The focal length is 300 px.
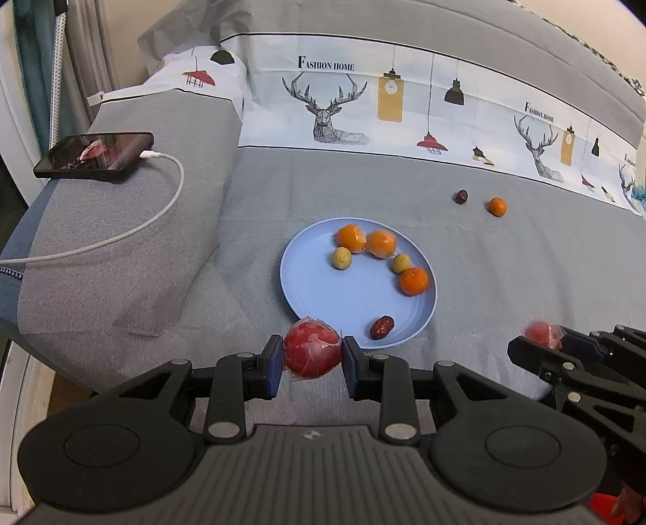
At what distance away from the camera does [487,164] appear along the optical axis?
0.607 metres

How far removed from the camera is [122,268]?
0.698ft

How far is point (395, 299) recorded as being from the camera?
1.226 ft

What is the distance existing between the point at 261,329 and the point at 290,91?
53.8cm

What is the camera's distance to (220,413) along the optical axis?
6.6 centimetres

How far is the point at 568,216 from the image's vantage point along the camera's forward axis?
0.535 meters

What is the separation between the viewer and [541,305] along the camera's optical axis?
0.381 metres

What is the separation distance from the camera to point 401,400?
0.239 feet

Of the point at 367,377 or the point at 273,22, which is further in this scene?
the point at 273,22

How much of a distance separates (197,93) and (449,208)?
484mm

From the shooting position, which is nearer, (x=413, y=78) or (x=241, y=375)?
(x=241, y=375)

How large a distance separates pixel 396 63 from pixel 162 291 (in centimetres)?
67.2

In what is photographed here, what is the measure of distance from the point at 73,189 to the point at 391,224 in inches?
17.28

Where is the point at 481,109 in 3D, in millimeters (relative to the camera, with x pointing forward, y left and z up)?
(606, -426, 413)

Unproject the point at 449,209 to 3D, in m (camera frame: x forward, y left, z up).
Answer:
(0.500, -0.243, 0.109)

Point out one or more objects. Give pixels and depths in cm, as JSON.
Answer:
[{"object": "bedcover", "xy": [403, 105], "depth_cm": 61.4}]

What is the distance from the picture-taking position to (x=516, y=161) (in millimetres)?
638

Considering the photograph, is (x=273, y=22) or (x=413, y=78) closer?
(x=273, y=22)
